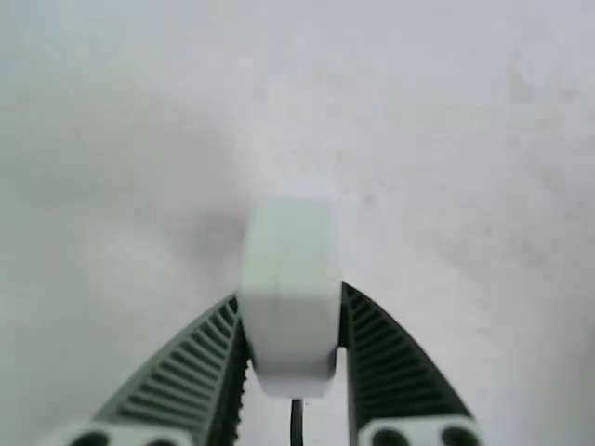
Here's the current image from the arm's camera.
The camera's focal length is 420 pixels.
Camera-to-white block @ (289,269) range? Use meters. 0.093 m
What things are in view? A pale block, black ridged gripper fingers, a thin dark line and a pale grey surface are in view.
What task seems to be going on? Gripping or moving a pale block
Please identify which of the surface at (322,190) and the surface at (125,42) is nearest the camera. the surface at (125,42)
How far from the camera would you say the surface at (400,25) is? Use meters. 0.099 m
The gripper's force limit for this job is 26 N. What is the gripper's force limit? The gripper's force limit is 26 N.
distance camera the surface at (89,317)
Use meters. 0.155 m
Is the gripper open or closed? Closed around something
